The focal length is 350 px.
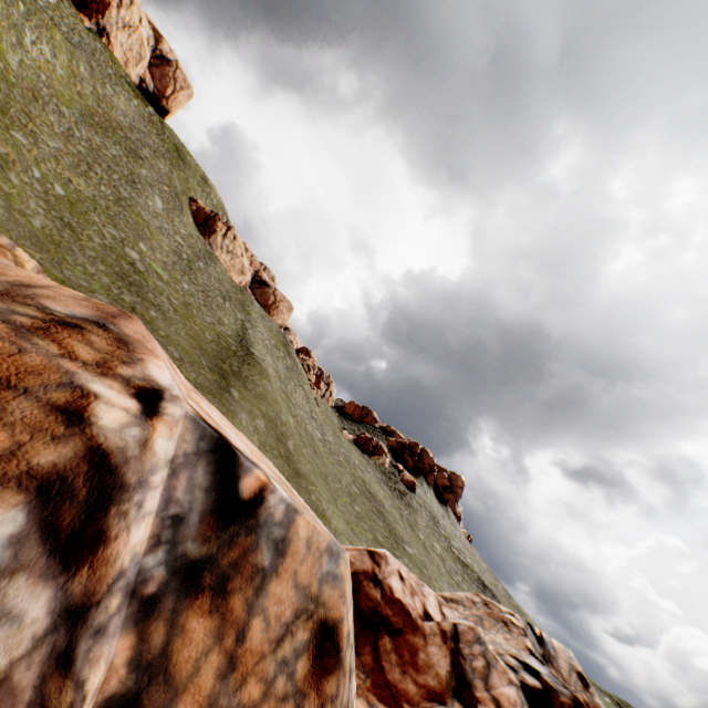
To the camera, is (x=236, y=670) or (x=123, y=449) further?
(x=236, y=670)

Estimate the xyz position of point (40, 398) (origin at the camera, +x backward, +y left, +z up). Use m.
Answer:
(-2.36, 2.09, -0.30)

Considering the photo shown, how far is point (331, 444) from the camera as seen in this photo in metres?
42.1

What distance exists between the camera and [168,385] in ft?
11.4

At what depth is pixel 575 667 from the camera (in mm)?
13977

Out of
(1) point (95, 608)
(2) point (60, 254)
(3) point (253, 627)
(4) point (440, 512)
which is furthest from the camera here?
(4) point (440, 512)

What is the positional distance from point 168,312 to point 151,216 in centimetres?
1798

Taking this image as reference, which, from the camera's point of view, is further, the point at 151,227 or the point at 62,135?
the point at 151,227

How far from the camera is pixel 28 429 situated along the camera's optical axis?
7.10 ft

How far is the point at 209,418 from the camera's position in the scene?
4.24 metres

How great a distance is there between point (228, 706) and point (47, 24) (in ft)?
170

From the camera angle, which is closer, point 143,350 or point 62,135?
point 143,350

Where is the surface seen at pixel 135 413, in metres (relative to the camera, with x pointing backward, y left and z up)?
(-2.86, 1.77, -0.48)

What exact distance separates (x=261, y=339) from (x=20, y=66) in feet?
95.8

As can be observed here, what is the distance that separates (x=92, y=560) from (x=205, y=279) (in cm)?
4299

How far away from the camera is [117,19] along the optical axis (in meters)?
56.5

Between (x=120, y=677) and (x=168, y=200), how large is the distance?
2125 inches

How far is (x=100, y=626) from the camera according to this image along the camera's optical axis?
2414 millimetres

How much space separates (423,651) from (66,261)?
24071 millimetres

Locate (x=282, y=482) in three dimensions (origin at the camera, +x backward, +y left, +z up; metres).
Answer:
(-5.40, 1.09, -1.97)

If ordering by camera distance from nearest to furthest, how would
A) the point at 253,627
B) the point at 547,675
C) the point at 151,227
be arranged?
1. the point at 253,627
2. the point at 547,675
3. the point at 151,227

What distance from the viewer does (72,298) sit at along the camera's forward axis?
12.3 feet

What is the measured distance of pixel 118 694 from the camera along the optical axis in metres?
2.51
